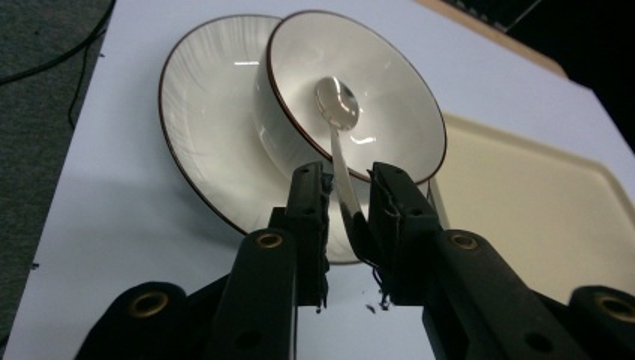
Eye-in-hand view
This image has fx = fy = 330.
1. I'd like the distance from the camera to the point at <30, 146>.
737mm
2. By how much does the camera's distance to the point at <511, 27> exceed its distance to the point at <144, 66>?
1240mm
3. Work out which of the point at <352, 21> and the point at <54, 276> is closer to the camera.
The point at <54, 276>
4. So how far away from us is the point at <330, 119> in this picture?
186mm
